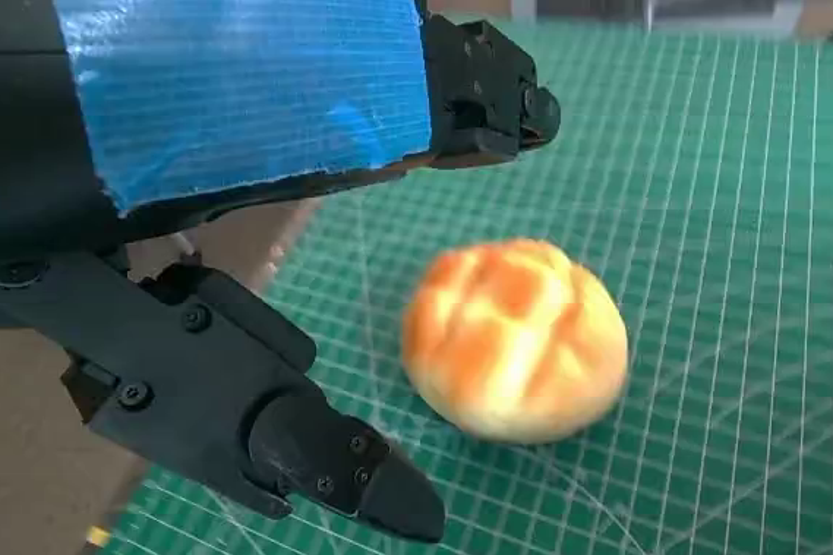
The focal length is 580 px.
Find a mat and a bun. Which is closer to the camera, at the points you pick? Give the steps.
Mat: pixel (754, 198), depth: about 25.8 cm
Bun: pixel (513, 339), depth: about 17.8 cm
Compare the depths: 17.8 < 25.8
Answer: bun
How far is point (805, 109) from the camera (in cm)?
28.5
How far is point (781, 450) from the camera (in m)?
0.193
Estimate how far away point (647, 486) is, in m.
0.193
